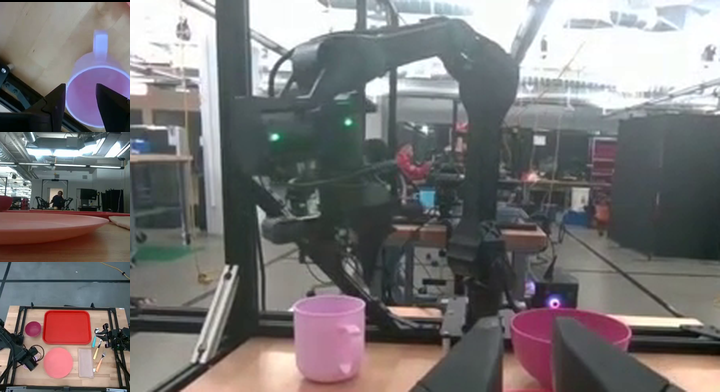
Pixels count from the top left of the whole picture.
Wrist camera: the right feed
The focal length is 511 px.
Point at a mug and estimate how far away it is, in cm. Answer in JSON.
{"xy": [329, 340], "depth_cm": 61.7}
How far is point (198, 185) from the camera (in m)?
5.223
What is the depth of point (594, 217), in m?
6.215
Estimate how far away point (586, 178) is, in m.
5.766
